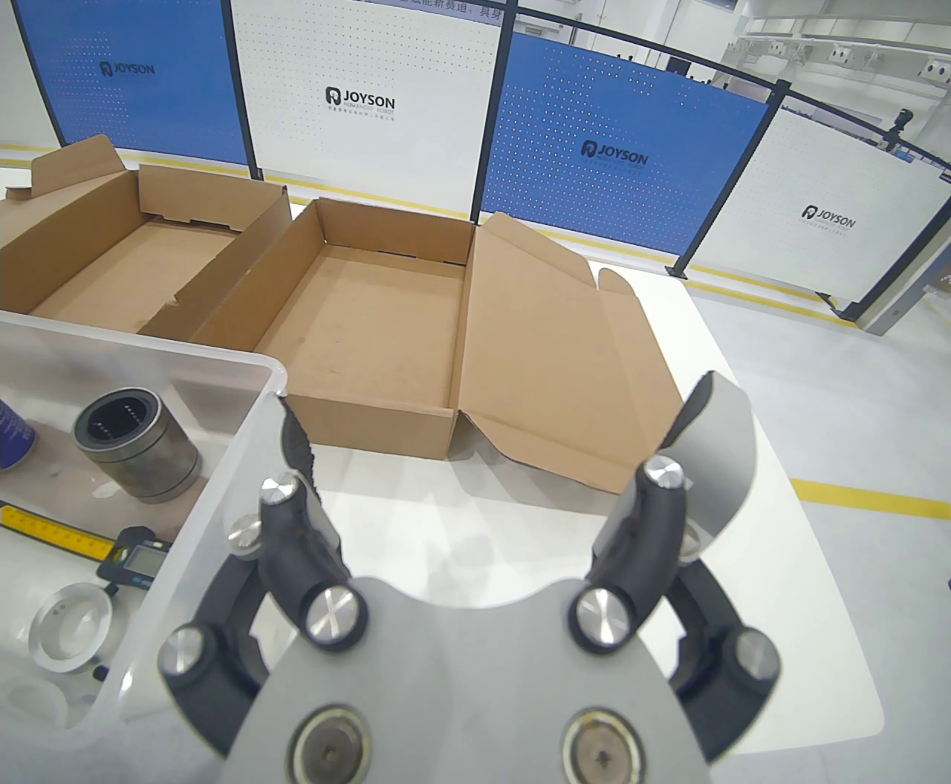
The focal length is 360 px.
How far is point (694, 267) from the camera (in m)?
2.429
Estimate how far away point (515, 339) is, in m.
0.349
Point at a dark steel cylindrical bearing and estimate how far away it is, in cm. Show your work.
Position in the image: (160, 472)
Endpoints: (97, 400), (186, 489)
Apparent size = √((186 - 97)² + (489 - 400)²) = 126 px
True size ≈ 8.3 cm
Depth = focal length · true size / apparent size = 360 · 8.3 / 126 = 23.7 cm
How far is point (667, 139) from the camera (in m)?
1.915
